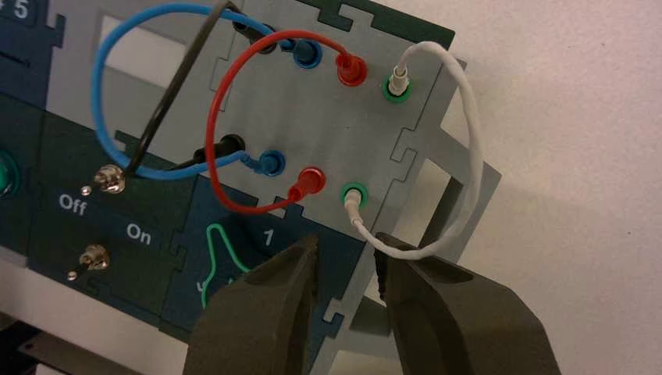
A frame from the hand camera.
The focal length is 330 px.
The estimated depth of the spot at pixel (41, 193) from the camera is 20.5 centimeters.
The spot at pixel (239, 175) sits 18.1 centimeters from the camera.
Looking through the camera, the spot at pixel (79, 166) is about 19.7 centimeters away.
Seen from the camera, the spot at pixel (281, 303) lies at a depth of 7.8 centimeters.
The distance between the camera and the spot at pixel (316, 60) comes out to 16.0 centimeters.
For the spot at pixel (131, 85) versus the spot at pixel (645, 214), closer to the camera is the spot at pixel (131, 85).
